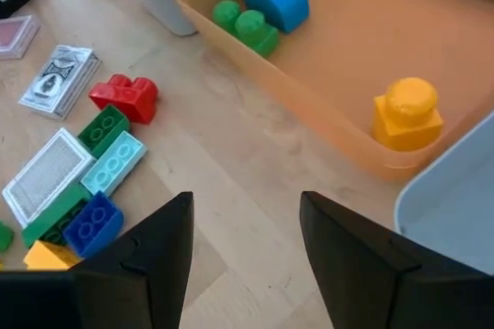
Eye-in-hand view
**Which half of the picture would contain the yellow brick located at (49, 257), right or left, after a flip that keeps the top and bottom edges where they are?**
right

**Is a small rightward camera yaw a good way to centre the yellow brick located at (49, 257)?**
no

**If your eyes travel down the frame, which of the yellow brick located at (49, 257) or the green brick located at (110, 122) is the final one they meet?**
the yellow brick

